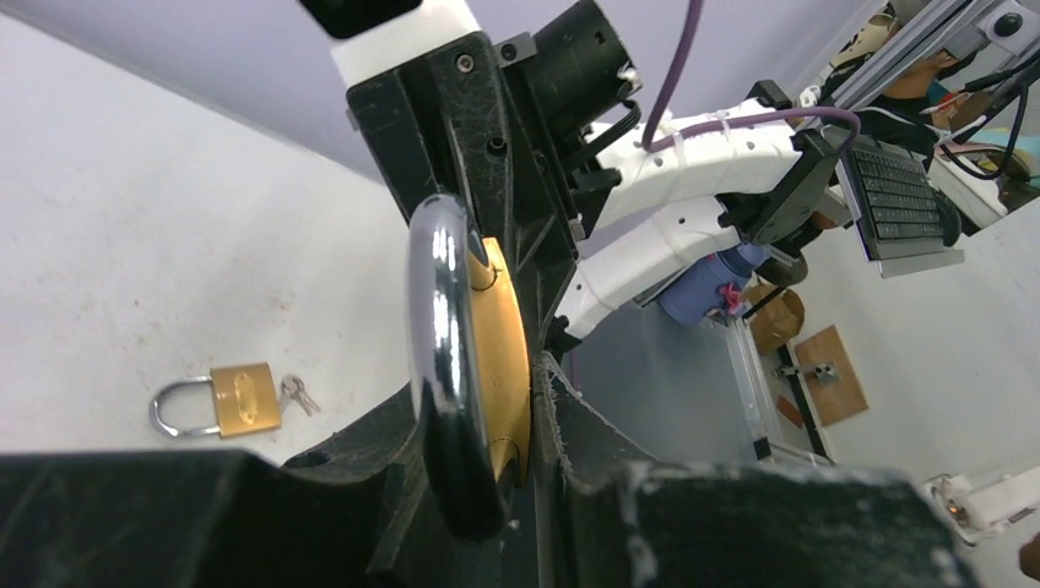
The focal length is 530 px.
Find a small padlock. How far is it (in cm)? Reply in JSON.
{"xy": [247, 407], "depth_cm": 48.5}
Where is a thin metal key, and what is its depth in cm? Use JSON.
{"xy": [293, 392], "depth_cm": 52.7}
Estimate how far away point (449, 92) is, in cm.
19.1
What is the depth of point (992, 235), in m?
2.15
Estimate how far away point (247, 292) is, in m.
0.56
